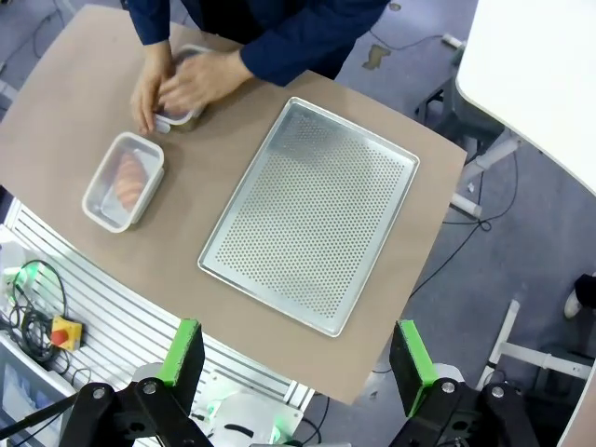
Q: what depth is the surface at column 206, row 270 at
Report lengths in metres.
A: It's about 0.633 m away.
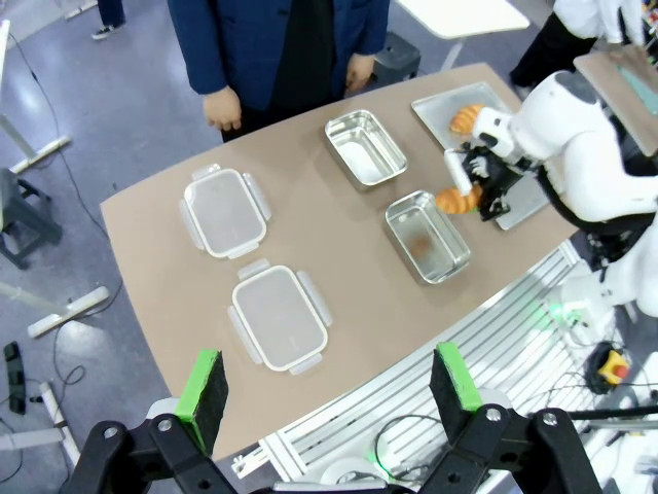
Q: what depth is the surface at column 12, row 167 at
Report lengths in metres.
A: It's about 1.641 m away.
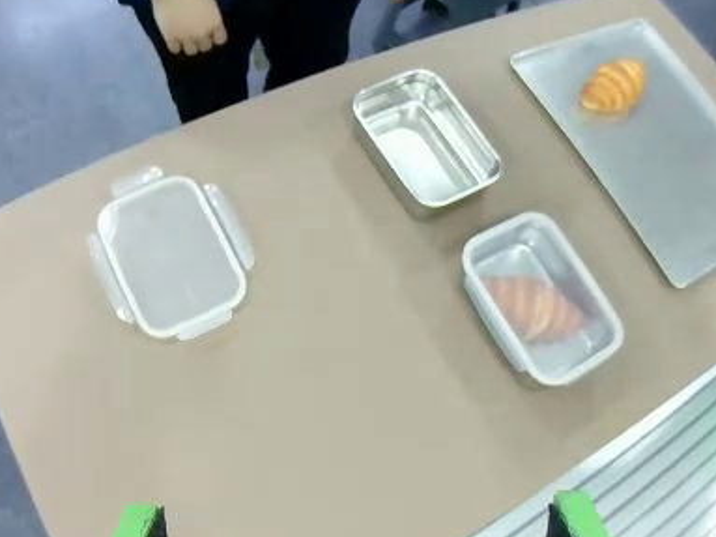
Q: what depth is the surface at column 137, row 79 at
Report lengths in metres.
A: It's about 1.967 m away.
